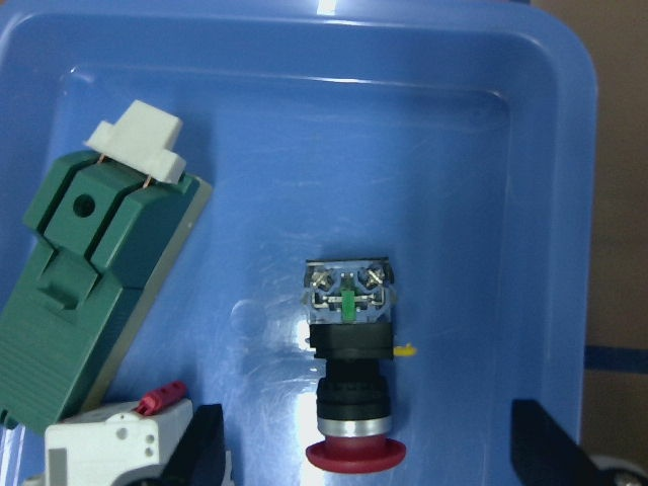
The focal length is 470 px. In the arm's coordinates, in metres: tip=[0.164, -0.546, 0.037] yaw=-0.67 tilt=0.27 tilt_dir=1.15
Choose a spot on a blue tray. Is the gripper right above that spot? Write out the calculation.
Blue tray: pixel (417, 134)
Spot straight below the gripper: (363, 403)
Offset right in the image ≈ 0.028 m
Offset up in the image ≈ 0.113 m
Image right, in the arm's axes = (cos(yaw), sin(yaw)) = (cos(-0.67), sin(-0.67)) = (0.784, -0.621)
Image up, in the arm's axes = (-sin(yaw), cos(yaw)) = (0.621, 0.784)
Move = offset right * image right + offset up * image up = 0.028 * (0.784, -0.621) + 0.113 * (0.621, 0.784) = (0.092, 0.071) m
Target = tip + move = (0.164, -0.546) + (0.092, 0.071) = (0.256, -0.475) m
Length of the move = sqrt(0.092^2 + 0.071^2) = 0.116 m
Lined up (within 0.02 m)? 0.116 >= 0.02, so no
